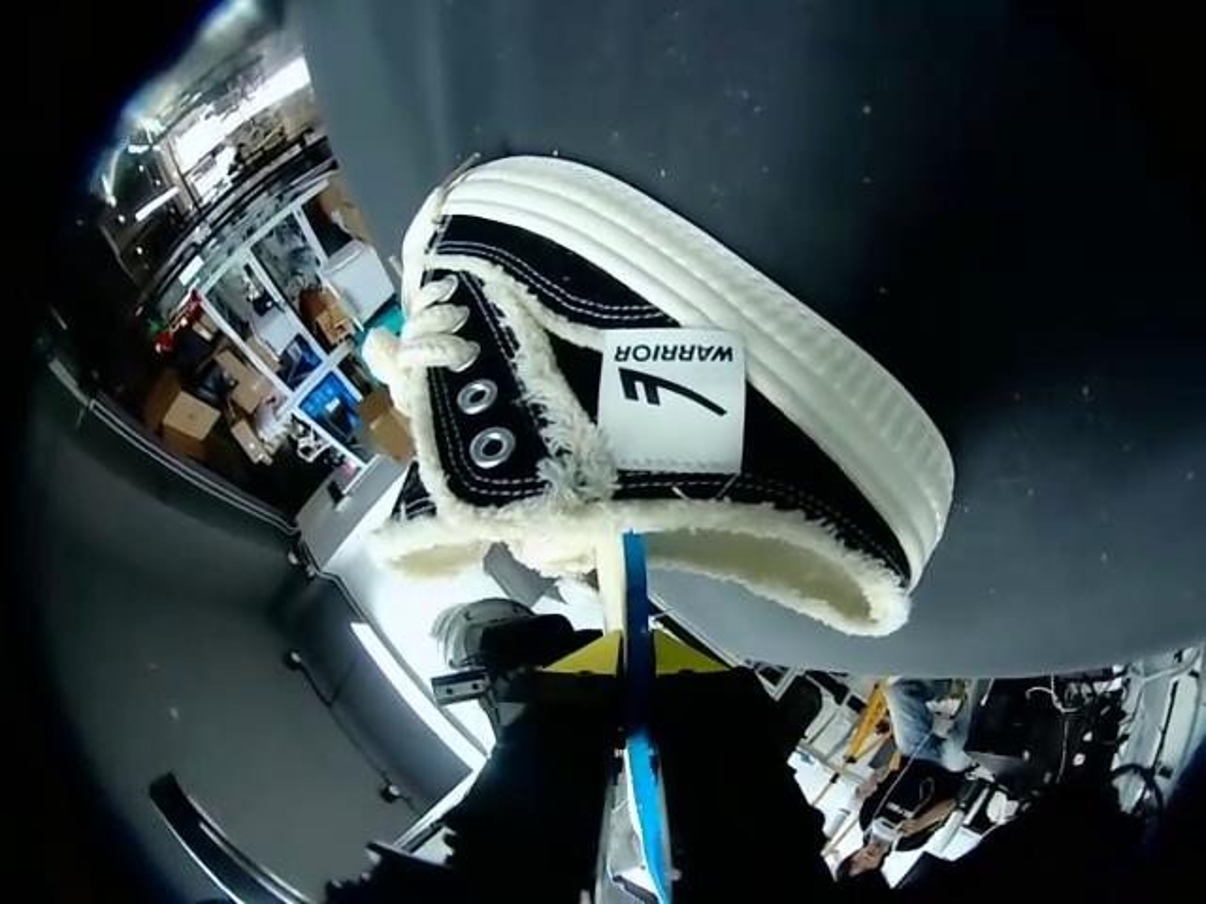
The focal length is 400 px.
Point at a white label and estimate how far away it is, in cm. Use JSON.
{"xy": [671, 385], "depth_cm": 8.6}
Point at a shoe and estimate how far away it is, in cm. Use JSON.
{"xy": [562, 441], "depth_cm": 8.6}
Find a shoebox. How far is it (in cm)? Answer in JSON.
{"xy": [383, 428], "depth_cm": 168.1}
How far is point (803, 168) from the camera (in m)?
0.064
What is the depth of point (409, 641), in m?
2.803
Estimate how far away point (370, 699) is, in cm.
229.5
